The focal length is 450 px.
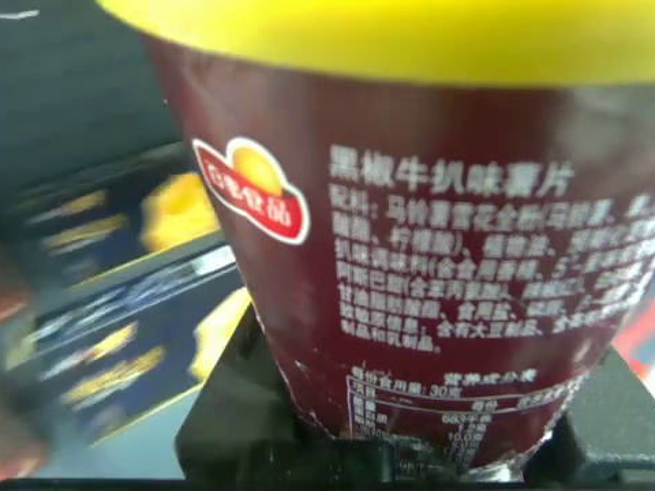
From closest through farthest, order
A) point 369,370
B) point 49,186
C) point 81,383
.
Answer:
point 369,370 < point 81,383 < point 49,186

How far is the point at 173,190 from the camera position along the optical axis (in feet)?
1.53

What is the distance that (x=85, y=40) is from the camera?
15.34 inches

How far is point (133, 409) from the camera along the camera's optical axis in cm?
34.2

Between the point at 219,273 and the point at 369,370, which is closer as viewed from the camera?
the point at 369,370

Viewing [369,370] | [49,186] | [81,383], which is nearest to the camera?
[369,370]

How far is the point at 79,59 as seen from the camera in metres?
0.40

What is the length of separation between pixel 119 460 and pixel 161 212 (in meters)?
0.24

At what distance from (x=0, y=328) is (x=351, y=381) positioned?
0.48m

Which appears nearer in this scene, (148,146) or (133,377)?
(133,377)

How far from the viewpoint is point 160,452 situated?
13.17 inches

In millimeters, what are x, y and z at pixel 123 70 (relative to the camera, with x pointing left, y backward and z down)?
(182, -418, -157)

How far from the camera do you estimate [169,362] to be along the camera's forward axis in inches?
13.20

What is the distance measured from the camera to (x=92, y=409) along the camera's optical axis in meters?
0.32

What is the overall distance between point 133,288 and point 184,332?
0.05 meters

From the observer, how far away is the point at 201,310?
1.066ft

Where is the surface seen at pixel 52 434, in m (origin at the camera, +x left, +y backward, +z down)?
(0.204, -0.348, 0.141)

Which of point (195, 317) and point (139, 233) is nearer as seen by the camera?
point (195, 317)

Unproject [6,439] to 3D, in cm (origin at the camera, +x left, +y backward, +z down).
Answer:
(20.4, -29.9, 12.4)

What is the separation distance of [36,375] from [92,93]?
25.3 cm

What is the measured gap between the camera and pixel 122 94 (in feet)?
1.40

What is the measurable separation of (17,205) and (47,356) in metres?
0.19

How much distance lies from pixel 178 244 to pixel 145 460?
0.757ft
